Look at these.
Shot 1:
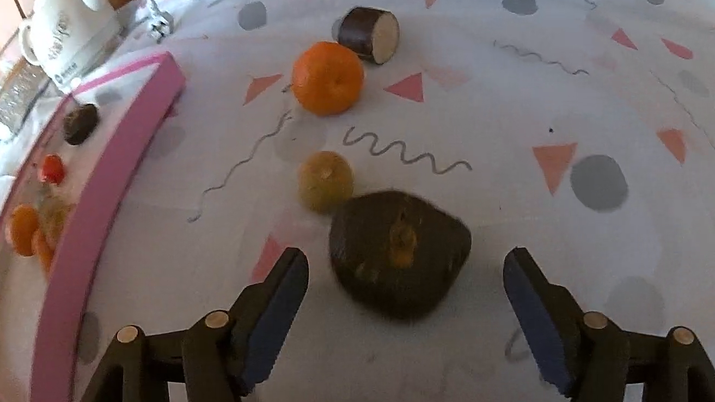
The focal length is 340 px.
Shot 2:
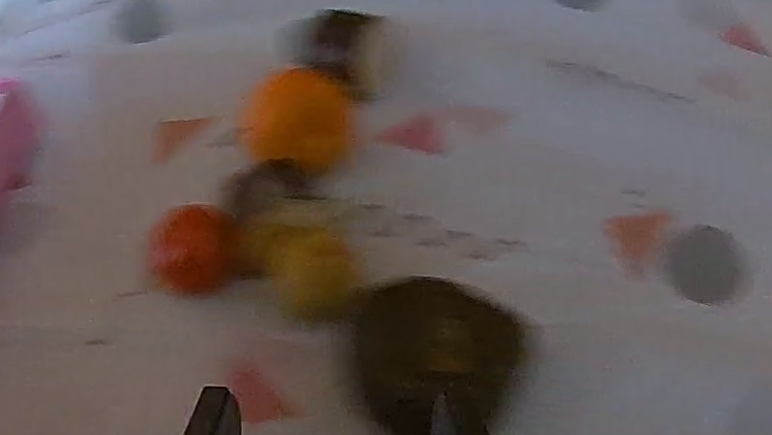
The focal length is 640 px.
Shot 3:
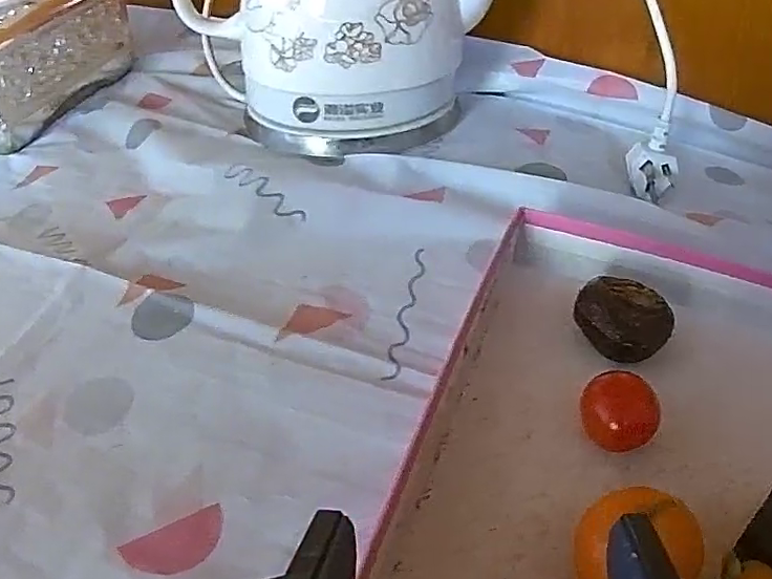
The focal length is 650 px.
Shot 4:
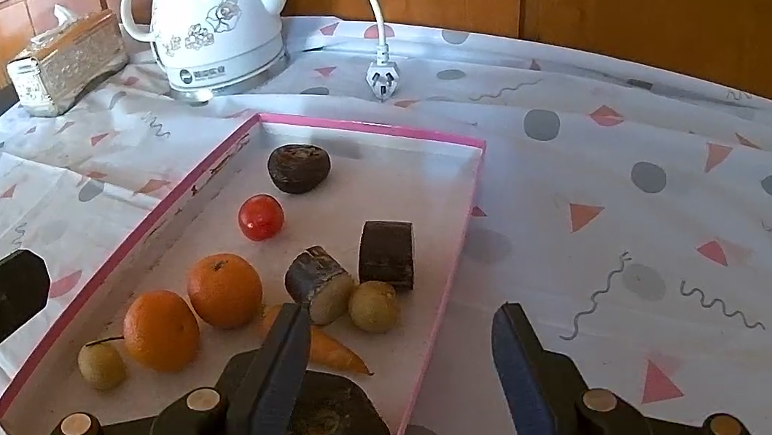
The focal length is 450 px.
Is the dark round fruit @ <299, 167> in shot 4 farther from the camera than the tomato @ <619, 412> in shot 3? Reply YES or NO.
YES

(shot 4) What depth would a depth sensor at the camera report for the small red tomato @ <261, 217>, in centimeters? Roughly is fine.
26

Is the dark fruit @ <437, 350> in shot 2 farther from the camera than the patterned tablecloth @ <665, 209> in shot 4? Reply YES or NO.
NO

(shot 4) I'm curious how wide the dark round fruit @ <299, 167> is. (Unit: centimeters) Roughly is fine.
4

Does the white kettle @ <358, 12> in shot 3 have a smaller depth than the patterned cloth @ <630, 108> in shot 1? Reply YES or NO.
NO

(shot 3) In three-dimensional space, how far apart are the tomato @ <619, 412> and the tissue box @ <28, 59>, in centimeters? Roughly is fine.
48

